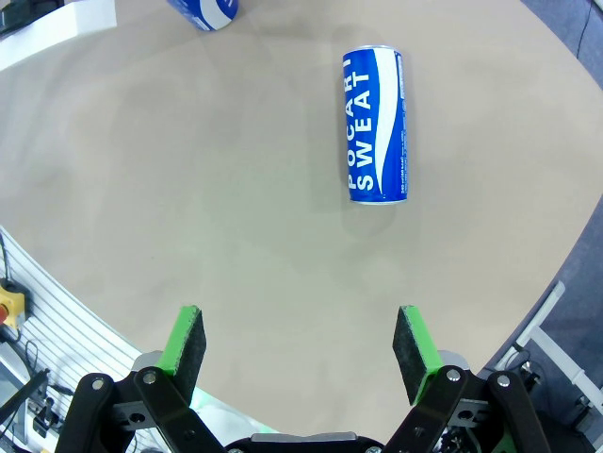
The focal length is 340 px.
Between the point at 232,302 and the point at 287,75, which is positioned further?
the point at 232,302

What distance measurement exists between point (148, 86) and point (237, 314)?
262 millimetres

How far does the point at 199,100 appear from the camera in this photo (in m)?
0.307

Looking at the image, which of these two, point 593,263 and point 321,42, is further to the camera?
point 593,263

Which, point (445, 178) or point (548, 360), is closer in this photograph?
point (445, 178)

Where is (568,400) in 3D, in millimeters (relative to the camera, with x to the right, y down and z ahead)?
(1452, 908, 1269)

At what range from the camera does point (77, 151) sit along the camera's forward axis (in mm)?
323

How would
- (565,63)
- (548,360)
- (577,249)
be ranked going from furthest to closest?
(548,360) → (577,249) → (565,63)

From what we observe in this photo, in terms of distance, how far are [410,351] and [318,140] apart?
0.238 m

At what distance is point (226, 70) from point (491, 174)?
0.286 m

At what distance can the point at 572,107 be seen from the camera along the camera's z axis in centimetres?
28.3

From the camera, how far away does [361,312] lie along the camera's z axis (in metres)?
0.349

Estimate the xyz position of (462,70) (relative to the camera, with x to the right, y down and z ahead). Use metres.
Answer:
(0.160, -0.163, 0.287)

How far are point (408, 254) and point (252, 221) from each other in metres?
0.159

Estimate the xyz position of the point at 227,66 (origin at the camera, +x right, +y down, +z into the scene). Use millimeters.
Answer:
(-73, -163, 298)

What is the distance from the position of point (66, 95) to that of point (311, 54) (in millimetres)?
288

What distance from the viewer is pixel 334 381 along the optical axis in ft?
1.218

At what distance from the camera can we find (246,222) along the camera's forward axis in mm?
332

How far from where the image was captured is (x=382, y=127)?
25.6 centimetres

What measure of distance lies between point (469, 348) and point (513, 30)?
36.8cm

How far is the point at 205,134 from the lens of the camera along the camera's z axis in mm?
314

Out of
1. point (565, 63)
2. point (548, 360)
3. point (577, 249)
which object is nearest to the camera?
point (565, 63)

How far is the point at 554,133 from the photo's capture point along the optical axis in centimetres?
29.3
